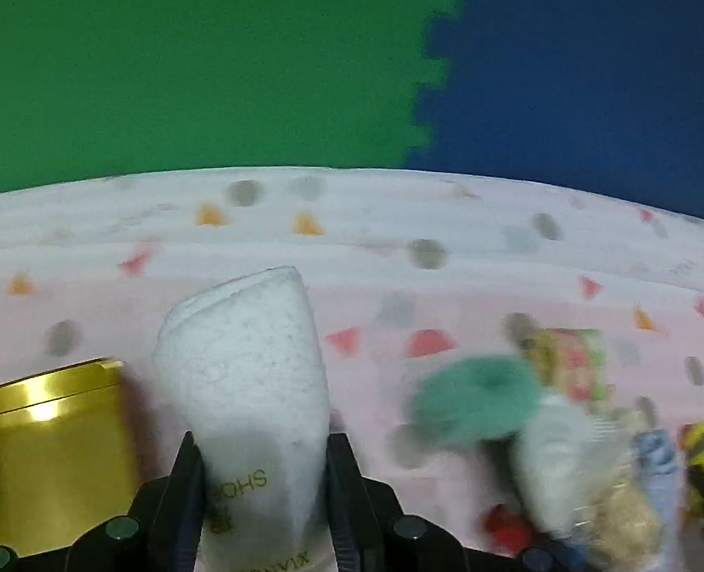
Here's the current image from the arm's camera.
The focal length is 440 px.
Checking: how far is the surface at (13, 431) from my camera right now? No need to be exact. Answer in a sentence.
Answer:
The surface at (13, 431) sits about 246 millimetres away.
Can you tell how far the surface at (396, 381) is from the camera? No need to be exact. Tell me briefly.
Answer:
Somewhere near 308 millimetres.
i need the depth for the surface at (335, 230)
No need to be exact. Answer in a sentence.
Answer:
Its depth is about 372 millimetres.
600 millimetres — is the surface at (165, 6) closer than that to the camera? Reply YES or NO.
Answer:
YES.
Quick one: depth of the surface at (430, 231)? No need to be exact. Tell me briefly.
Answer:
Looks like 382 millimetres.
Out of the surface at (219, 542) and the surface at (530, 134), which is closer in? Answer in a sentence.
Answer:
That's the surface at (219, 542).
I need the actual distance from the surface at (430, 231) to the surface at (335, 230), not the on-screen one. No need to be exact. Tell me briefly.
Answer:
About 85 millimetres.
